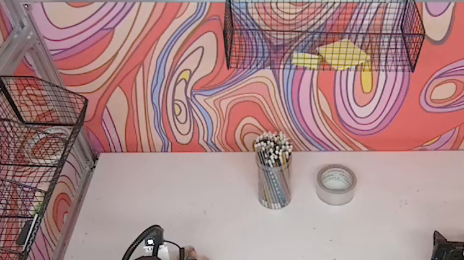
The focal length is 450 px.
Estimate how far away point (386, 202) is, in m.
1.125
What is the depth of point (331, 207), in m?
1.121
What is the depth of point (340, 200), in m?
1.128
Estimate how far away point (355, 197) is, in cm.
113.9
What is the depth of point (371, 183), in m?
1.152
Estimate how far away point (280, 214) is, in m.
1.118
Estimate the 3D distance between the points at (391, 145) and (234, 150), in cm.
43.5
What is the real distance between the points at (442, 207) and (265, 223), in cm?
43.8
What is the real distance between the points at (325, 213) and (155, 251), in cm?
45.7
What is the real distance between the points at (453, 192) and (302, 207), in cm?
38.7
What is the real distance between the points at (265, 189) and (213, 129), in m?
0.260
